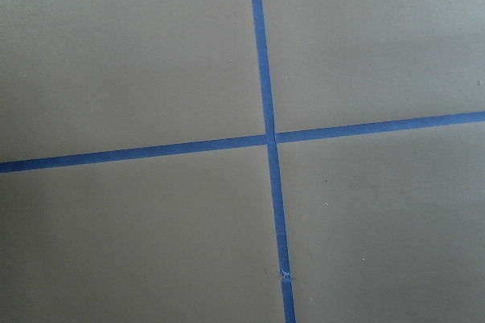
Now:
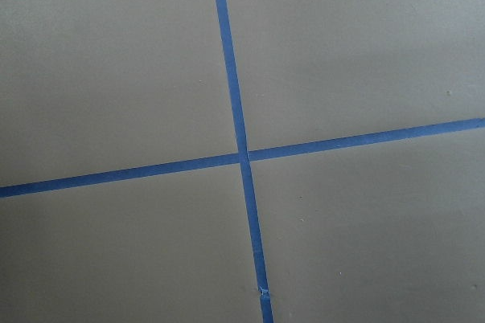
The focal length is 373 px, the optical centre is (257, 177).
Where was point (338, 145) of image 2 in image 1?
[366, 131]
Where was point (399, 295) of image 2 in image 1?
[421, 283]
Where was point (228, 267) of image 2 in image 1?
[250, 248]
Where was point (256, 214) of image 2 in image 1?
[280, 197]
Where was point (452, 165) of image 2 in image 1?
[480, 155]
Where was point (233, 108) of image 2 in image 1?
[262, 89]
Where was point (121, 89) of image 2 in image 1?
[151, 66]
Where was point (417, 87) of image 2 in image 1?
[448, 75]
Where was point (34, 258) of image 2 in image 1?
[56, 232]
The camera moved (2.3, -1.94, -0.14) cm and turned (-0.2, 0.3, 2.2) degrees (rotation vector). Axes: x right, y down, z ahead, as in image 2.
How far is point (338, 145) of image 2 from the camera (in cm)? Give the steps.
In image 1: (366, 131)
Lens distortion: small
Without the rotation = (366, 131) rotated by (0.2, -0.3, -2.2) degrees = (362, 126)
Parallax in x = 362 - 338 = 24 px
Pixels from centre = 362 - 257 = 105 px
Depth = (focal length · move right - pixels from centre · move ahead) / parallax = (373 · 2.3 - 105 · (-0.14)) / 24 = (857.9 - (-14.7)) / 24 = 872.6 / 24 = 36.4 cm
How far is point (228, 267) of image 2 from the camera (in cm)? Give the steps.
In image 1: (250, 248)
Lens distortion: small
Without the rotation = (250, 248) rotated by (0.2, -0.3, -2.2) degrees = (251, 247)
Parallax in x = 251 - 228 = 23 px
Pixels from centre = 251 - 257 = -6 px
Depth = (focal length · move right - pixels from centre · move ahead) / parallax = (373 · 2.3 - (-6) · (-0.14)) / 23 = (857.9 - 0.84) / 23 = 857.06 / 23 = 37.3 cm
